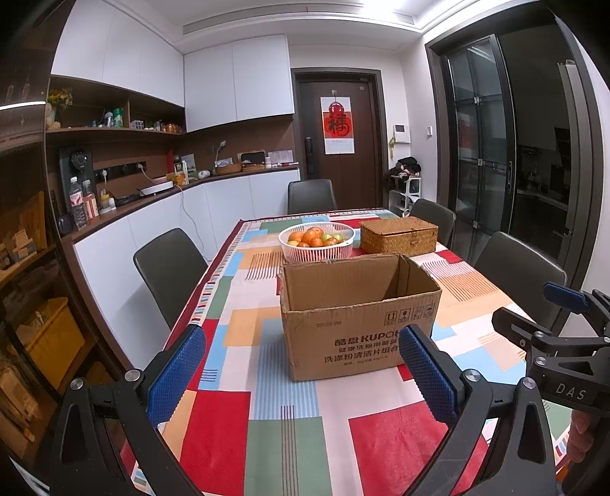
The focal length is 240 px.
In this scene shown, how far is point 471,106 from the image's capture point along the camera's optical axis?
117.2 centimetres

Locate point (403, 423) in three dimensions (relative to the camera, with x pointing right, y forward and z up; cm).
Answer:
(14.7, 25.5, -23.6)

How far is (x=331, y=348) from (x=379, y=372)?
11.8cm

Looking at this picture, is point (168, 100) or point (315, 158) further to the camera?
point (315, 158)

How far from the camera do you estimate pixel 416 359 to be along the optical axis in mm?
92

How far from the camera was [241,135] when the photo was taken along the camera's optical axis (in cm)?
207.0

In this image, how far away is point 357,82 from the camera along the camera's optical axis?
2029 mm

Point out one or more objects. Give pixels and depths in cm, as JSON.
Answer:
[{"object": "open brown cardboard box", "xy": [358, 320], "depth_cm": 29.5}, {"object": "closed woven lidded box", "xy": [398, 237], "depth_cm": 68.8}]

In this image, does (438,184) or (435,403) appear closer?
(435,403)

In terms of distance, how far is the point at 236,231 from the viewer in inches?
45.65

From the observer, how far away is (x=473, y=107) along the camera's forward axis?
3.764 feet

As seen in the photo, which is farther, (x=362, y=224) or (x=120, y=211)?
(x=120, y=211)

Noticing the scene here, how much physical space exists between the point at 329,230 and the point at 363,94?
2.20 meters

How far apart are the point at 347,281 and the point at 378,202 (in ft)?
7.87

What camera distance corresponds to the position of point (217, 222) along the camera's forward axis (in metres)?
2.14

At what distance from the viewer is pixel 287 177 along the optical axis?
79.76 inches

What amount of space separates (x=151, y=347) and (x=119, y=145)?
4.672 ft

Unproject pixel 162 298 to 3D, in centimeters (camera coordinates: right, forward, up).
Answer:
(-53.0, 77.1, -14.9)
